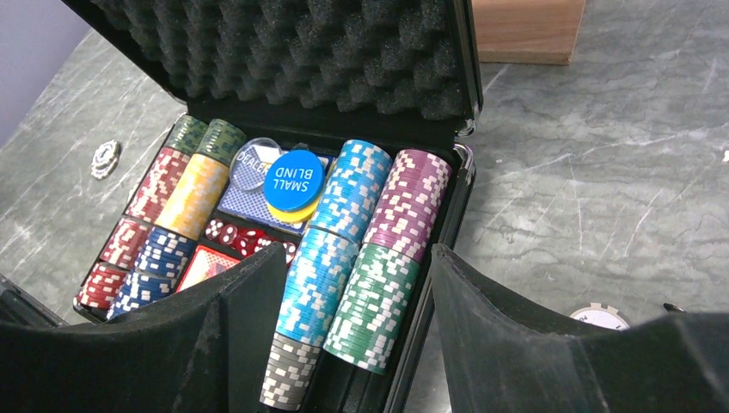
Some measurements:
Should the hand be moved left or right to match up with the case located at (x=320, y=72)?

left

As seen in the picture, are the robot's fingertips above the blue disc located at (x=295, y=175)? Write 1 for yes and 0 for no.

0

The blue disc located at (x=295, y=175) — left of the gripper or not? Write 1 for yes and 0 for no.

1

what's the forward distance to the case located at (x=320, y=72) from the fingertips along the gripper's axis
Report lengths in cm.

about 15.9 cm

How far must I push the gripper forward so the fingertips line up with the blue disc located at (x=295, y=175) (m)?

about 0.114 m

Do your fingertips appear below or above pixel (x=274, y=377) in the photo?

above

